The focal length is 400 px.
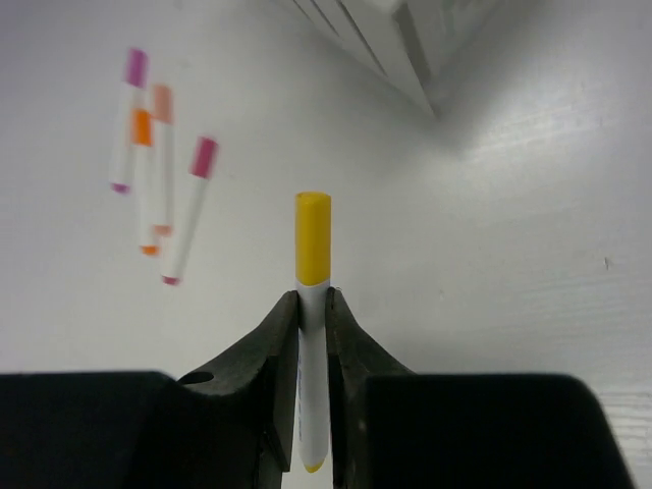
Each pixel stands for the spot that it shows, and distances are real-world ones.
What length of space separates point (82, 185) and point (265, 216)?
20.6cm

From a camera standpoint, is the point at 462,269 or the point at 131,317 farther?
the point at 131,317

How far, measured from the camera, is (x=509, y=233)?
240mm

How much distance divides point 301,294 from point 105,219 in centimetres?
30.1

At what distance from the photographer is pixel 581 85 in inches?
8.88

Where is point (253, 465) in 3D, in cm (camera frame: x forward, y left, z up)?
(6.4, 1.2, -3.5)

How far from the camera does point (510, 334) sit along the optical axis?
0.785 feet

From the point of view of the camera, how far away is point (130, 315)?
35.6cm

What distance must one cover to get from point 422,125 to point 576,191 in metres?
0.098

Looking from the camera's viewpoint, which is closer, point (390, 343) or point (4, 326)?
point (390, 343)

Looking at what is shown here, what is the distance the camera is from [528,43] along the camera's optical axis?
0.236m

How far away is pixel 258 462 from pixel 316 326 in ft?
0.282

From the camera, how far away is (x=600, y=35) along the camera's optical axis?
0.222 m

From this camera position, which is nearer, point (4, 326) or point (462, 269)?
point (462, 269)

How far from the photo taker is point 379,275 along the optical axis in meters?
0.270

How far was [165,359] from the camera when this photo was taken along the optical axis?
1.118 ft

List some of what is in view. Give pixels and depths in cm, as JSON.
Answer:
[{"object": "yellow cap", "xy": [313, 236], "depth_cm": 13.5}]

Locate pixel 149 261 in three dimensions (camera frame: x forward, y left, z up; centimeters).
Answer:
(34.8, 15.5, -1.2)
